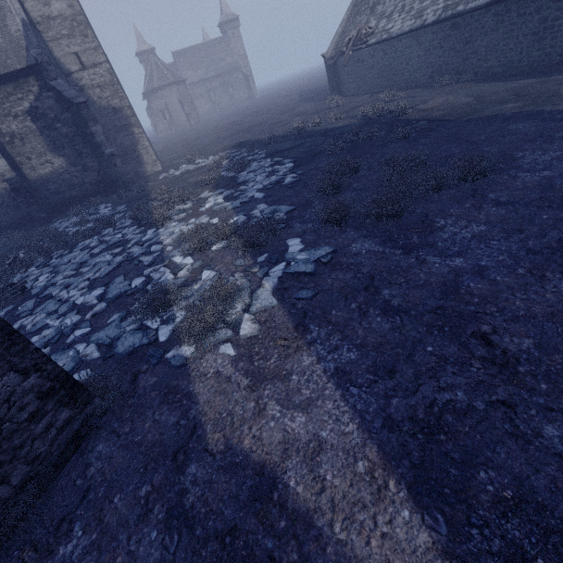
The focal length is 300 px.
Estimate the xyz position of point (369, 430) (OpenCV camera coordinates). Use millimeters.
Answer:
(859, 1456, 2924)

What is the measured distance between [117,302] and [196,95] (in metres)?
73.7

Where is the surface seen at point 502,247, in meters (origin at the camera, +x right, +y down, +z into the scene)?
(3.31, -0.51, 4.44)

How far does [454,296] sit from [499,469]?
2111 mm

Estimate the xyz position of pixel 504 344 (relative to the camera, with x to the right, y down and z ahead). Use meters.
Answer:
(2.41, 0.68, 3.22)

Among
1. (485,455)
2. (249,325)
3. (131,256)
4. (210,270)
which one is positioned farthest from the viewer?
(131,256)

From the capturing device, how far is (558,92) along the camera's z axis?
9428 millimetres

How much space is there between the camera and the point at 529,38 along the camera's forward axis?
477 inches

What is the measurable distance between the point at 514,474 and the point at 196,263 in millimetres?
6285

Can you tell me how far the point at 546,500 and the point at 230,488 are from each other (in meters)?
2.55

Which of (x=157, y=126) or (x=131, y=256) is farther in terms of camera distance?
(x=157, y=126)

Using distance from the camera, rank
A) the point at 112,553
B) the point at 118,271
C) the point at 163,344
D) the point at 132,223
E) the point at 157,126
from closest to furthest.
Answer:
the point at 112,553
the point at 163,344
the point at 118,271
the point at 132,223
the point at 157,126

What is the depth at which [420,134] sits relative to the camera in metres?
10.0

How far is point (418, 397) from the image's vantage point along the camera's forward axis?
3036 mm

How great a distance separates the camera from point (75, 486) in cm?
335

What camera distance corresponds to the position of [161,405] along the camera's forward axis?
3926 millimetres

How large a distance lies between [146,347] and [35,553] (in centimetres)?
260

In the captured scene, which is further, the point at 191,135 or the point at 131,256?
the point at 191,135

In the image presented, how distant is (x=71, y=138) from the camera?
659 inches

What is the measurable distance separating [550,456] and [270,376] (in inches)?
105

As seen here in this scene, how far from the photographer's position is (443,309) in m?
3.84

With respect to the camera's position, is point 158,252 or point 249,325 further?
point 158,252

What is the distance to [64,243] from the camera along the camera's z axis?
39.6 ft
